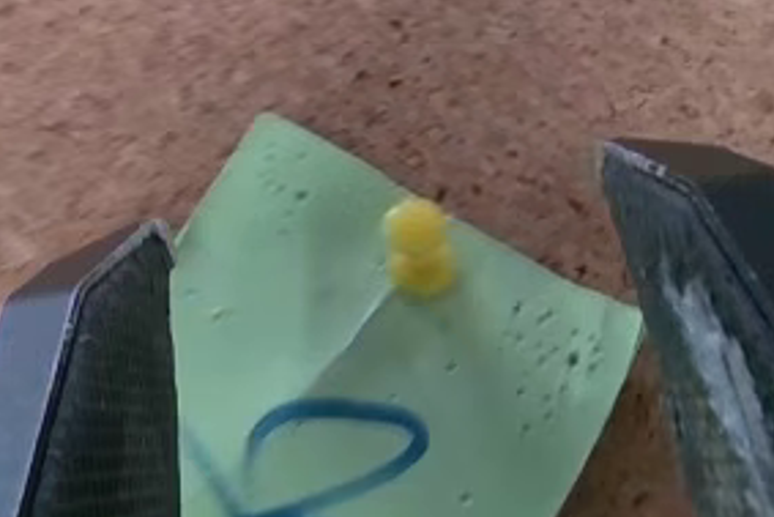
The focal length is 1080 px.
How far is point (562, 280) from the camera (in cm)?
13.3
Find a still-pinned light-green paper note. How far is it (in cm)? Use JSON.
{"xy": [367, 449], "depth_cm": 13.0}
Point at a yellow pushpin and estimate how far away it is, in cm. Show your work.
Location: (419, 244)
Edge pixels: (417, 197), (424, 298)
Span in pixels = √((424 − 417)² + (298 − 197)²) = 101 px
Real span ≈ 1.3 cm
Distance from the camera = focal length × real span / span in pixels = 1080 × 1.3 / 101 = 13.9 cm
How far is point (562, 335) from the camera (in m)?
0.130
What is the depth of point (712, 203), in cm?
7.7
